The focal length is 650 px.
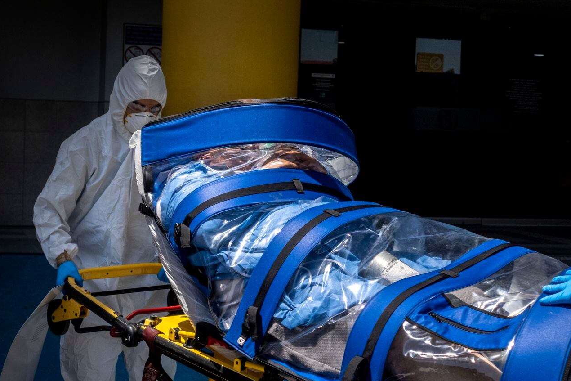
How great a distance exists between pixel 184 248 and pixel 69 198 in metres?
0.94

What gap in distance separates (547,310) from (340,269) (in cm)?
48

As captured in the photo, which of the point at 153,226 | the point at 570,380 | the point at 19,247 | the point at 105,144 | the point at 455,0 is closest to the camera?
the point at 570,380

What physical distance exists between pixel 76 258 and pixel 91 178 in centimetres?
35

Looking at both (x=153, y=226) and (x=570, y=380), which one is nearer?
(x=570, y=380)

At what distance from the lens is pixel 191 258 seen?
1800mm

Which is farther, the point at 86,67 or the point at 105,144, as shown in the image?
the point at 86,67

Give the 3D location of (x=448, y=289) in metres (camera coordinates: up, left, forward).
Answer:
(-0.21, -0.35, 1.41)

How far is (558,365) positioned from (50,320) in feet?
5.48

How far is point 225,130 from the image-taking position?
6.38 feet

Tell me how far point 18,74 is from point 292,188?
19.0ft

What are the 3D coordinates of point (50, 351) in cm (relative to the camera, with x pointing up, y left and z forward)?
(-94, 138, 379)

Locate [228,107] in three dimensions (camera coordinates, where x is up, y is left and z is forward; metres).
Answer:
(0.25, 0.17, 1.95)

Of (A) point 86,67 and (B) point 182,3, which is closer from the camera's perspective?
(B) point 182,3

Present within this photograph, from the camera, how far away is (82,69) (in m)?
6.92

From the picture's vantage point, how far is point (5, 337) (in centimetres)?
388

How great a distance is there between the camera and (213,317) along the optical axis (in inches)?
69.1

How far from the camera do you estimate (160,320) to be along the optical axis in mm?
1957

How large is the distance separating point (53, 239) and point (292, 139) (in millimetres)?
1051

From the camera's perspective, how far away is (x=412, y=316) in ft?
4.46

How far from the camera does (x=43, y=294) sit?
473cm

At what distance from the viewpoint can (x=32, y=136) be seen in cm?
684

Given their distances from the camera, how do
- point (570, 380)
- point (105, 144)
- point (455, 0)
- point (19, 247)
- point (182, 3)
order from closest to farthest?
point (570, 380), point (105, 144), point (182, 3), point (19, 247), point (455, 0)
